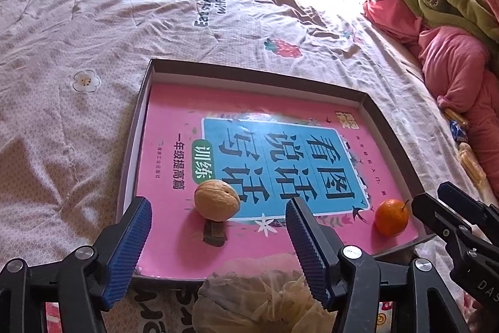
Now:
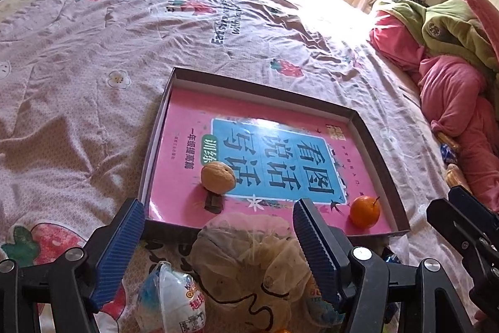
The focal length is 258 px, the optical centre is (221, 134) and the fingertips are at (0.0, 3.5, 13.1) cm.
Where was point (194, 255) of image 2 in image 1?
[196, 316]
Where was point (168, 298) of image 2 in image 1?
out of view
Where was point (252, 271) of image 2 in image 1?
[273, 327]
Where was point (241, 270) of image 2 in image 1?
[259, 328]
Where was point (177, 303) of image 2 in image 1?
out of view
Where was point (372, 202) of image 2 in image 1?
[400, 206]
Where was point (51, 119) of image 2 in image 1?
[8, 143]
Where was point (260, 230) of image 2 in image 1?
[278, 271]
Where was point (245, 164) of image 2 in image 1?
[249, 174]
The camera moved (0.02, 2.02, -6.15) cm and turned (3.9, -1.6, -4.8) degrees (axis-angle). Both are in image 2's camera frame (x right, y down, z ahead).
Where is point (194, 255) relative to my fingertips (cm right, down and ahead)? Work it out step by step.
Same point in image 1: (196, 316)
Lens distortion: too large to triangulate
Estimated depth ≈ 16.9 cm
Right of the camera ≈ -1.9 cm
Down from the camera ≈ 8.6 cm
Offset = (right, down, depth) − fingertips = (-1.9, 8.6, 16.9) − (0.0, 3.5, 13.1) = (-1.9, 5.1, 3.8) cm
If I closed now, would that point be between the fingertips? no
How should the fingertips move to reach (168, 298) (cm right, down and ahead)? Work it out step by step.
Same point in image 1: out of view, so can't triangulate
Estimated depth ≈ 13.2 cm
Right of the camera ≈ -3.2 cm
Down from the camera ≈ 10.0 cm
Offset = (right, down, depth) − fingertips = (-3.2, 10.0, 13.2) − (0.0, 3.5, 13.1) = (-3.2, 6.5, 0.1) cm
If I closed now, would that point be between the fingertips? no
